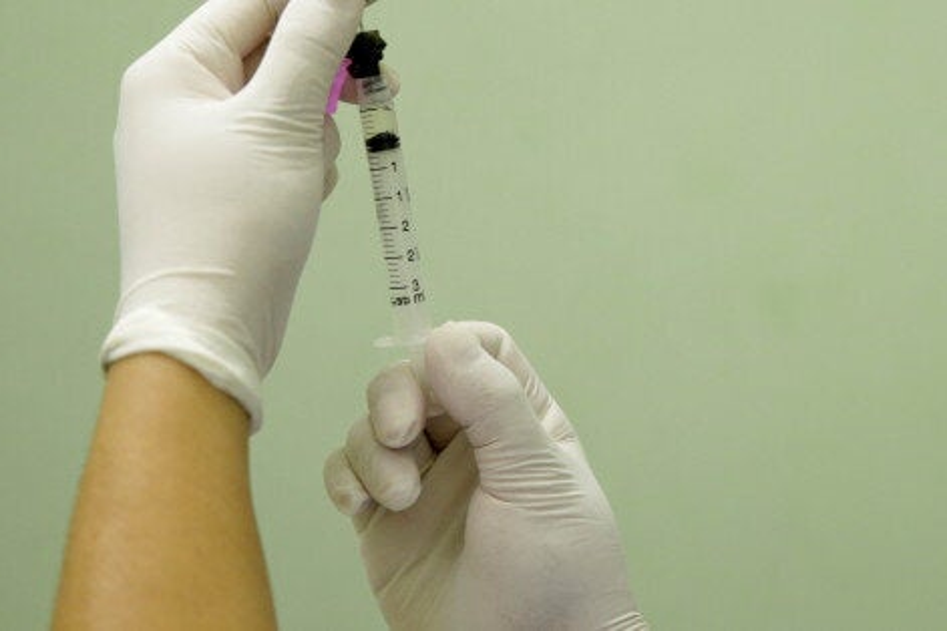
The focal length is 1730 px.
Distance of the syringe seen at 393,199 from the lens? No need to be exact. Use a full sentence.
The estimated depth of the syringe seen at 393,199 from the camera is 0.45 m.
